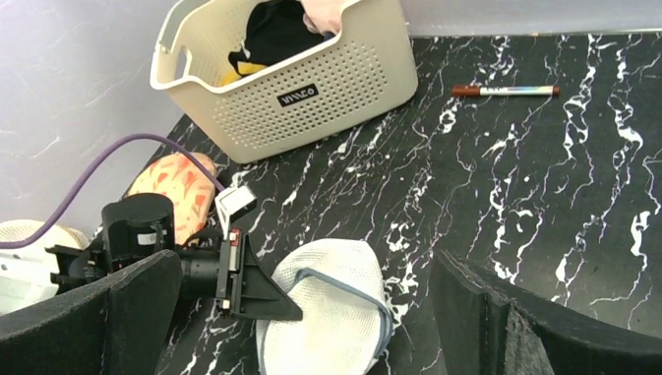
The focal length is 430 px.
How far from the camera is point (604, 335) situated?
7.4 centimetres

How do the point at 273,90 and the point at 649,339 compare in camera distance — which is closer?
the point at 649,339

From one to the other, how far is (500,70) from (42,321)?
65.4 centimetres

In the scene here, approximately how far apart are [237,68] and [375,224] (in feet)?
1.099

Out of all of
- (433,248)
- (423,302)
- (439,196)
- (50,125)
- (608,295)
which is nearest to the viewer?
(608,295)

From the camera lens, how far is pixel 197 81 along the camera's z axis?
0.566 m

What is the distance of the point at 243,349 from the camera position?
20.45 inches

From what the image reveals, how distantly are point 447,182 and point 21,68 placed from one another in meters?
0.693

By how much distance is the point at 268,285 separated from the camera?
0.487 metres

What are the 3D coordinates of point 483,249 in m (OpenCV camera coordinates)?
(0.171, 0.070, 0.476)

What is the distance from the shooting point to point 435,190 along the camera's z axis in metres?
0.548

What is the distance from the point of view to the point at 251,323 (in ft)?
1.762

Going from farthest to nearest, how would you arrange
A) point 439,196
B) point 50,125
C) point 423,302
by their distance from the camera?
point 50,125 > point 439,196 > point 423,302

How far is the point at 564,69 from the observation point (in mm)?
582

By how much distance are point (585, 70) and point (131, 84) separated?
0.779 m

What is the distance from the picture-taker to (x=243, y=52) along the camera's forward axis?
26.51 inches

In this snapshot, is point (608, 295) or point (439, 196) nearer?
point (608, 295)

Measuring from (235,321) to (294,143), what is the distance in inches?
11.21

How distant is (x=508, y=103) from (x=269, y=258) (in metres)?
0.388

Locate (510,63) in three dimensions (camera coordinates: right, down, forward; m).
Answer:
(0.259, -0.179, 0.627)

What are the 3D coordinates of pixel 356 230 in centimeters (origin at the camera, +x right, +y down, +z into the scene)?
(3.3, 5.7, 55.9)

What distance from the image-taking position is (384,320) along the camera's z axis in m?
0.438

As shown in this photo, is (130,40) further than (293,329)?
Yes
